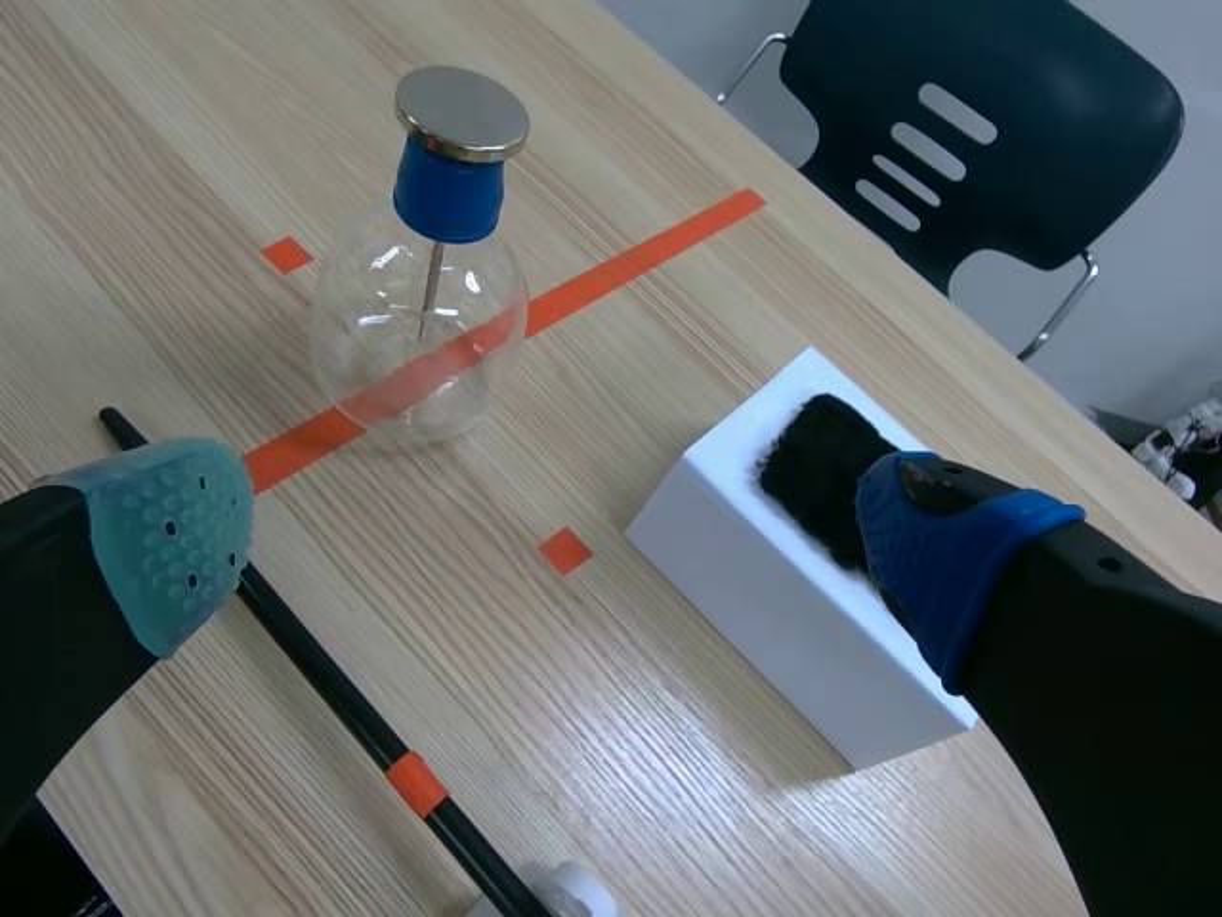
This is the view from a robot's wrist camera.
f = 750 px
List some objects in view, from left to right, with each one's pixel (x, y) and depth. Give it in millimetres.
- clear glass flask: [421, 306]; 292 mm
- black rod: [461, 837]; 249 mm
- white box: [816, 631]; 310 mm
- black plastic chair: [951, 130]; 933 mm
- white plastic object: [1182, 486]; 1591 mm

